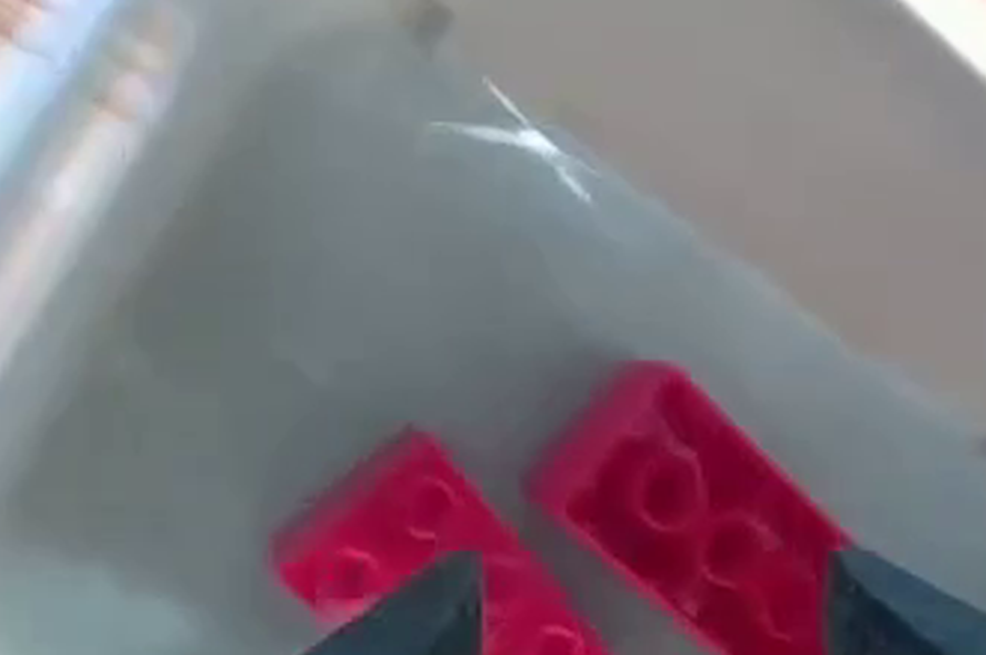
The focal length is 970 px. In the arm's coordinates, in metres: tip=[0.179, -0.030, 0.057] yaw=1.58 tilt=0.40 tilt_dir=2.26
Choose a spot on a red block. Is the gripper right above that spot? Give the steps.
Red block: pixel (656, 477)
Spot straight below the gripper: (513, 484)
Error right in the image: about 0.021 m
Error up in the image: about 0.004 m
Image right, in the arm's axes = (cos(yaw), sin(yaw)) = (cos(1.58), sin(1.58)) = (-0.009, 1.000)
Image up, in the arm's axes = (-sin(yaw), cos(yaw)) = (-1.000, -0.009)
Move = error right * image right + error up * image up = 0.021 * (-0.009, 1.000) + 0.004 * (-1.000, -0.009) = (-0.004, 0.021) m
New position = tip + move = (0.179, -0.030) + (-0.004, 0.021) = (0.175, -0.009) m
Distance to move = sqrt((-0.004)^2 + 0.021^2) = 0.021 m
Lined up (within 0.02 m)? 0.021 >= 0.02, so no
